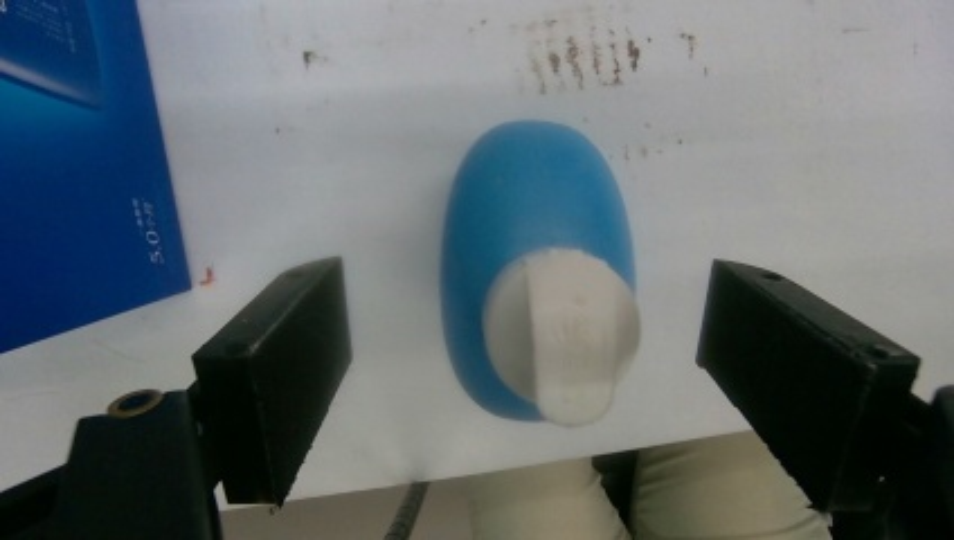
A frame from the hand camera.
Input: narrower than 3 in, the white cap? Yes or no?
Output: yes
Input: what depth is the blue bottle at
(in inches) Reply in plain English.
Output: It's 4 in away.
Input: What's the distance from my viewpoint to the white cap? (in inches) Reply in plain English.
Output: Depth: 4 in.
